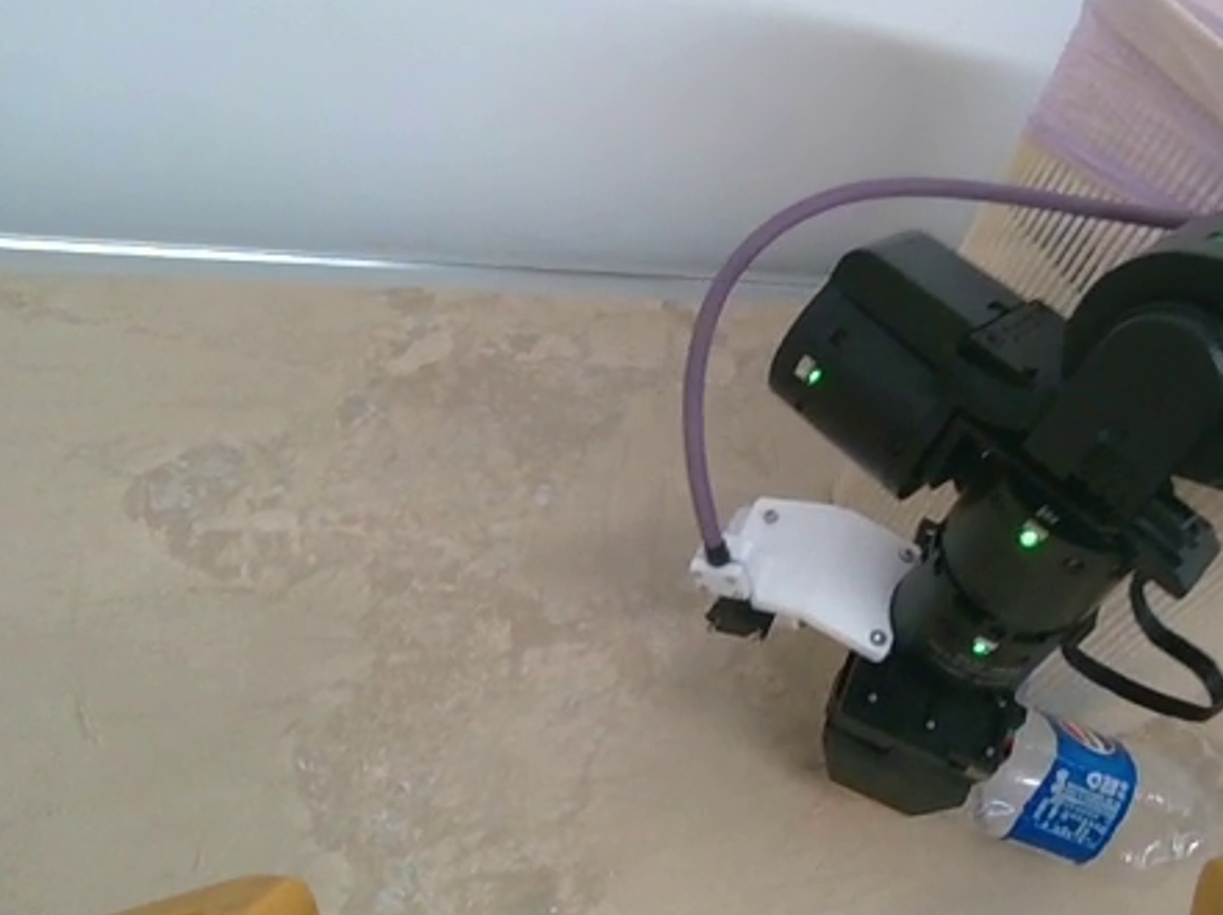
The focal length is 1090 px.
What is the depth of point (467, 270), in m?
0.631
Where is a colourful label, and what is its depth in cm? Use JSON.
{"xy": [1071, 816], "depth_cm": 45.9}
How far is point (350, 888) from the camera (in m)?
0.364
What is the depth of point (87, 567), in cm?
40.4
